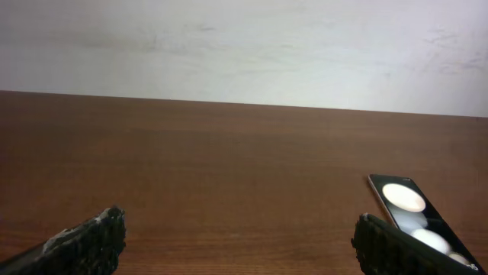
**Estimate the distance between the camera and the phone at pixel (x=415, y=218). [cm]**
32.7

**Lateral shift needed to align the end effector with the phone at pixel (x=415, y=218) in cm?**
22.9 right

